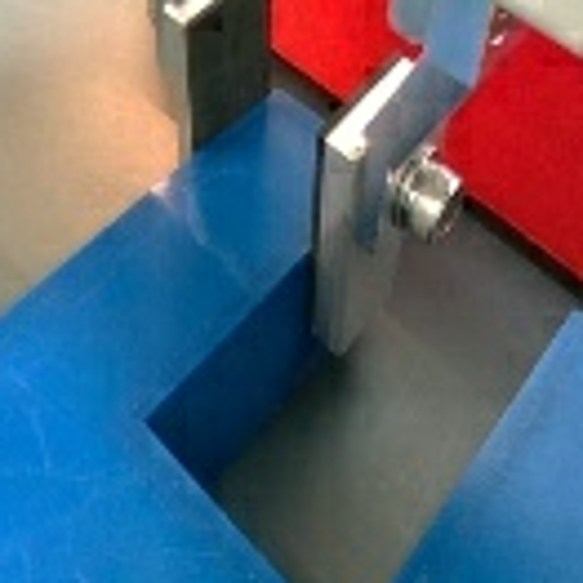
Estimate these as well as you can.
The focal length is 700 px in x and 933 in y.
When you look at this picture and think about how far things are from the camera, which would you say is nearer, pixel (202, 215) or pixel (246, 580)? Answer: Pixel (246, 580).
distance camera pixel (509, 522) Answer: ~4.2 in.
How far away from the viewer does pixel (554, 362) sit? Answer: ~5.0 in.
